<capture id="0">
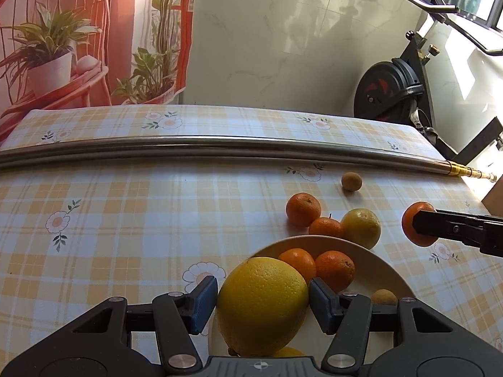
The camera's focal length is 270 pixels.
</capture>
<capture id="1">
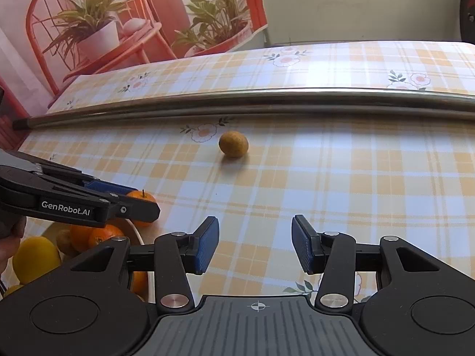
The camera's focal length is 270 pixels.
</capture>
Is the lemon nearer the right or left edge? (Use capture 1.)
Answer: Left.
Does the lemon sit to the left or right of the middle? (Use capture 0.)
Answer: Right.
